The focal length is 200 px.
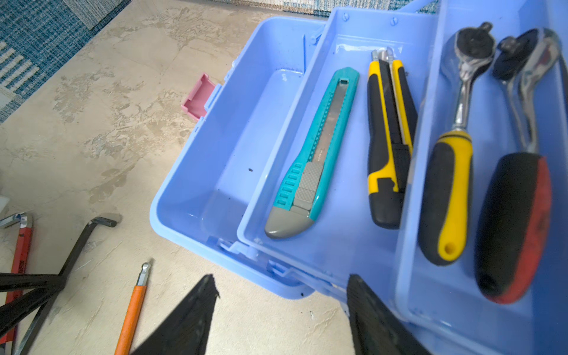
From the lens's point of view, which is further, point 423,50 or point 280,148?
point 423,50

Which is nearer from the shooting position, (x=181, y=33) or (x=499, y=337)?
(x=499, y=337)

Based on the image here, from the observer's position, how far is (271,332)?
0.621 ft

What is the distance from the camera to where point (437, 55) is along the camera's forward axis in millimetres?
121

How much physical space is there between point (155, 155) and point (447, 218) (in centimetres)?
33.2

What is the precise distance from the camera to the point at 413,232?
0.087m

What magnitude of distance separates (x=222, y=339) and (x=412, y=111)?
0.253m

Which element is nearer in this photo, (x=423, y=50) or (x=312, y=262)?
(x=312, y=262)

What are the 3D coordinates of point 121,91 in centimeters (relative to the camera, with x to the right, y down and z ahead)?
(-29.1, -14.3, 36.4)

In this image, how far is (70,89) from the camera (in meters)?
0.391

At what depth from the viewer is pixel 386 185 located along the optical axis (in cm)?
13.4

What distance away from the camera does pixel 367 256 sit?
5.15 inches

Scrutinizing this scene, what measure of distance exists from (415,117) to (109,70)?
1.722 ft

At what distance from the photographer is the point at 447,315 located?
3.49 inches

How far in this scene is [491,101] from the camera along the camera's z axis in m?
0.122

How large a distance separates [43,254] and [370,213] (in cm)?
39.4

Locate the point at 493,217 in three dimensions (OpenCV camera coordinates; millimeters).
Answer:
(98, 18, 92)
